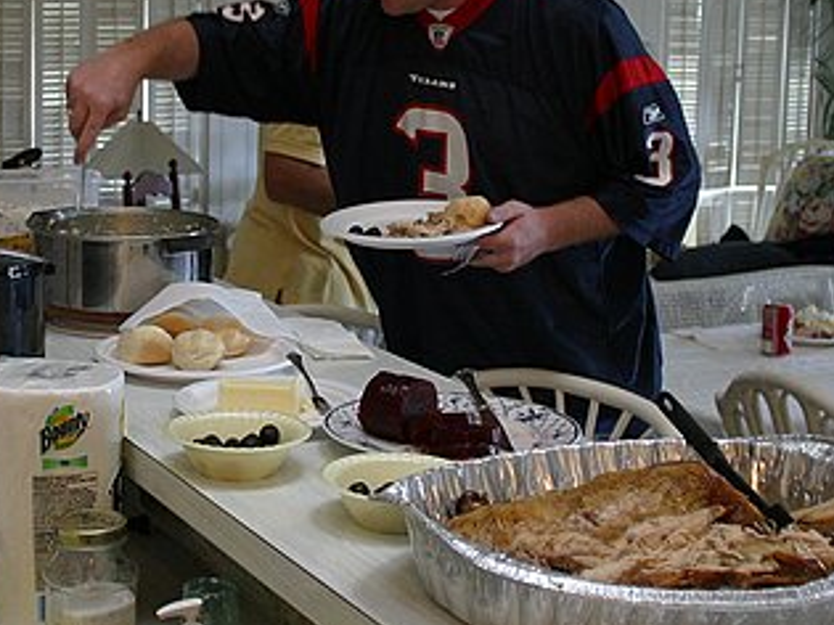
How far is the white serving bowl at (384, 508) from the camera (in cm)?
166.2
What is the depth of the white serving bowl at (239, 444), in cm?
174.3
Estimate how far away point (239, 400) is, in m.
1.93
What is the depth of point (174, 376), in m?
2.09
